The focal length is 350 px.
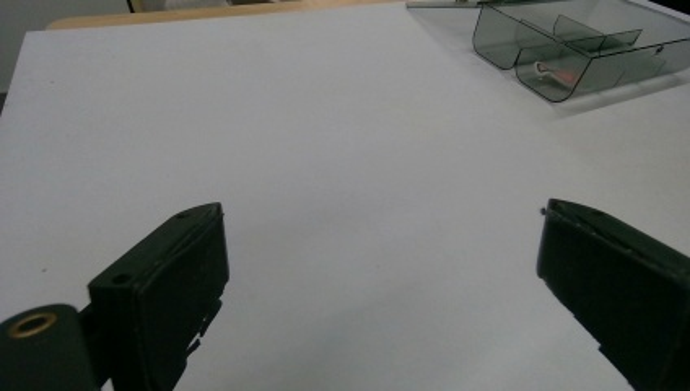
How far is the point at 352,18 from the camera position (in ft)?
1.31

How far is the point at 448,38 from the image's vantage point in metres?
0.38

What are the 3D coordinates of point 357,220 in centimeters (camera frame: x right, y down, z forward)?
(0.6, 1.4, 19.3)

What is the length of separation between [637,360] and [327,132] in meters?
0.21

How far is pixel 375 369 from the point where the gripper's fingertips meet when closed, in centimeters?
6.7

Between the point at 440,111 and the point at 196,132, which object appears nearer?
the point at 196,132

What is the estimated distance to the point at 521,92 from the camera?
309mm

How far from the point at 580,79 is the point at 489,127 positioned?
0.09m

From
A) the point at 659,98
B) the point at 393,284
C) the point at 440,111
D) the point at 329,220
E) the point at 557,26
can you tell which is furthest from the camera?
the point at 557,26

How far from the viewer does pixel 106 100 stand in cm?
25.6

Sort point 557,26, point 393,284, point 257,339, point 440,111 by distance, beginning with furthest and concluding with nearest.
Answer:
point 557,26
point 440,111
point 393,284
point 257,339

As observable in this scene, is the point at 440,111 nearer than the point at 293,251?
No

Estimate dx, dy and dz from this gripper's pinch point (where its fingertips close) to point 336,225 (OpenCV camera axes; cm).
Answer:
(-1.5, 0.9, 7.7)

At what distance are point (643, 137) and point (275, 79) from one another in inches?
11.62

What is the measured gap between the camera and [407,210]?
201mm

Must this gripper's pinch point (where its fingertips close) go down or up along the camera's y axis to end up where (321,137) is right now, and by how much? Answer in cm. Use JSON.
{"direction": "up", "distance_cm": 4.7}

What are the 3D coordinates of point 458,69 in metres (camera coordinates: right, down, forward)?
(0.106, -0.119, 0.331)

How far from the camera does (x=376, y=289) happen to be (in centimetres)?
16.5

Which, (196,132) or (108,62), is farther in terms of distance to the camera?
(108,62)

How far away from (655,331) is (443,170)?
0.17 m

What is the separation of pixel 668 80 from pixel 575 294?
0.40m

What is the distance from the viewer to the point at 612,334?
0.240 ft

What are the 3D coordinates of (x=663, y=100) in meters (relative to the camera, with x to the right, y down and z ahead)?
(0.287, -0.086, 0.317)

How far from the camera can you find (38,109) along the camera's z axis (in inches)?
9.54

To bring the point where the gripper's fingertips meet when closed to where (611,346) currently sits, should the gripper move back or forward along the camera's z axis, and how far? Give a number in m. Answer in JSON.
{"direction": "back", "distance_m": 0.040}

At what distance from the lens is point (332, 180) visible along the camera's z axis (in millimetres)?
214

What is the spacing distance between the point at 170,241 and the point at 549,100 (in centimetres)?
32.5
